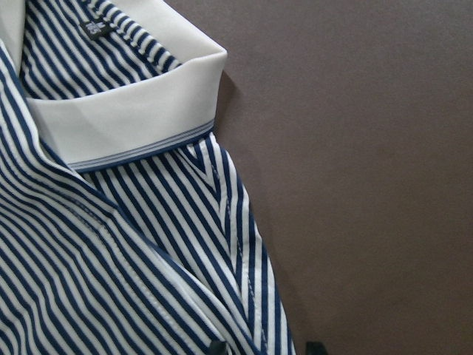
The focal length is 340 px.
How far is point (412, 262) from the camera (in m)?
0.160
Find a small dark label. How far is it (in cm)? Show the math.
Position in the image: (96, 29)
Endpoints: (86, 32), (106, 21)
Size in the image = √((106 − 86)² + (32 − 21)²) = 23 px
Real size ≈ 1.3 cm
Distance = focal length × real size / size in the image = 340 × 1.3 / 23 = 19.2 cm
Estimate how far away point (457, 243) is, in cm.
15.8
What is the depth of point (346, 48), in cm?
18.2
